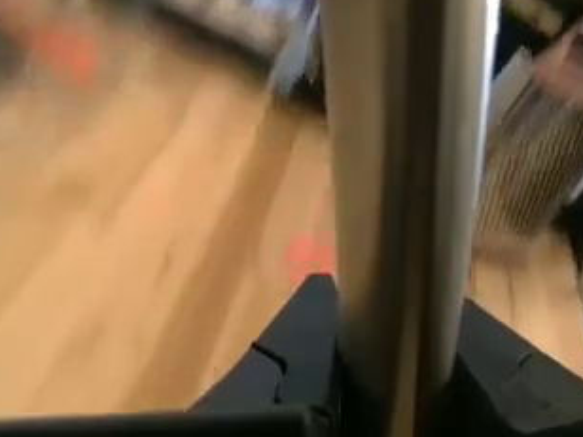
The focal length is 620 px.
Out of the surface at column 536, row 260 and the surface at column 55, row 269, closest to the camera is the surface at column 55, row 269.
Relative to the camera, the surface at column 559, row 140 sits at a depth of 0.584 meters.
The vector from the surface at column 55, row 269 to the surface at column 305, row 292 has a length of 0.362 meters.
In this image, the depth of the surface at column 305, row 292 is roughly 0.097 meters.
